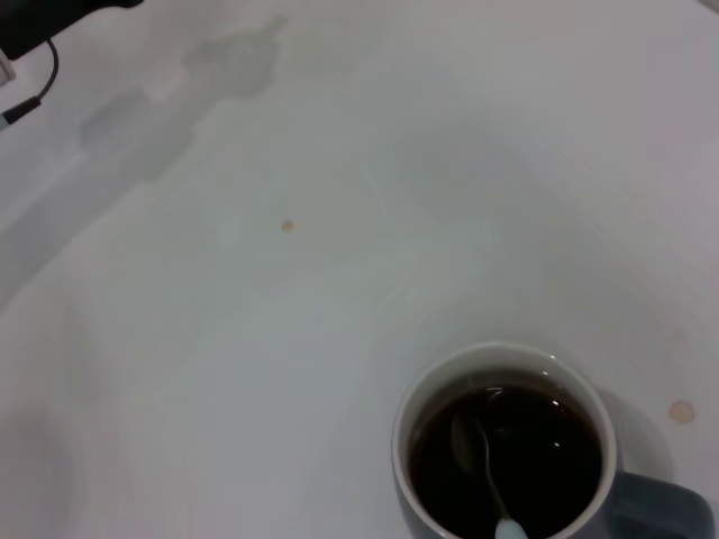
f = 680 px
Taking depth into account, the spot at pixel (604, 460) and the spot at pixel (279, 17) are 43.8 cm apart.
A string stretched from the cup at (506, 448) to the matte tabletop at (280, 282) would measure 18.2 cm.
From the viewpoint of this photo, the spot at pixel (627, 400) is 33.0 cm away.
